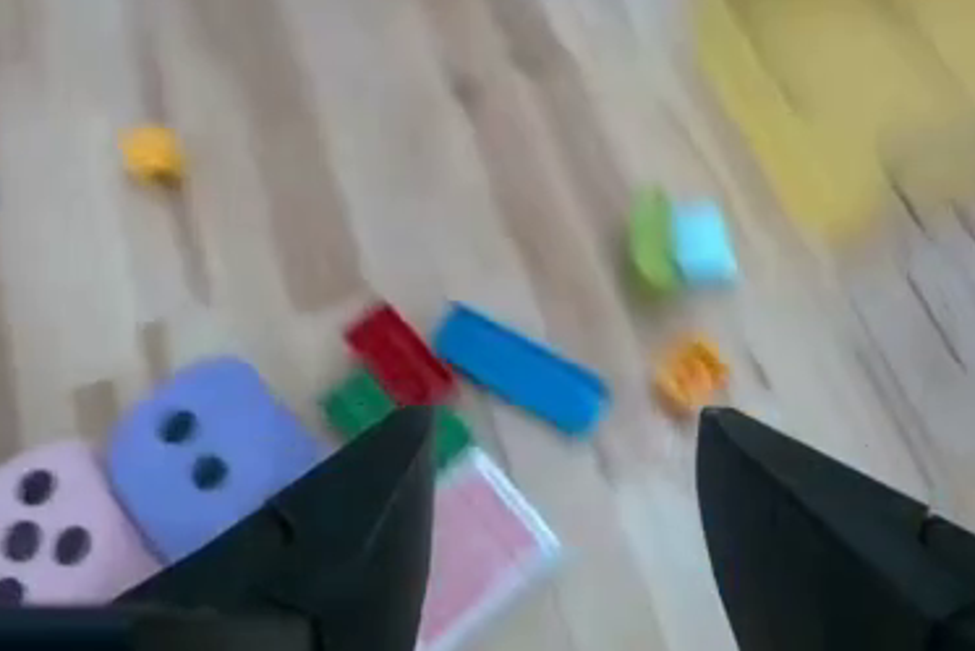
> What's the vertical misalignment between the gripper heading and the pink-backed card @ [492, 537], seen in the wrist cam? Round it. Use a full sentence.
The up/down offset of the pink-backed card @ [492, 537] from the tool axis, in the gripper's own frame, is 20cm down.
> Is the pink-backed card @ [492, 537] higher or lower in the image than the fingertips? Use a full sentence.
In the image, the pink-backed card @ [492, 537] appears lower than the fingertips.
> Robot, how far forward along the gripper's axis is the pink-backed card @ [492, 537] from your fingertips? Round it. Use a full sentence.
The pink-backed card @ [492, 537] lies ahead of the gripper tips, along the gripper axis, by 25cm.
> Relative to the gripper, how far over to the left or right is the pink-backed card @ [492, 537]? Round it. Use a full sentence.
With respect to the gripper tips, the lateral displacement of the pink-backed card @ [492, 537] is 1cm left.
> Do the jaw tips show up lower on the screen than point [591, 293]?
Yes.
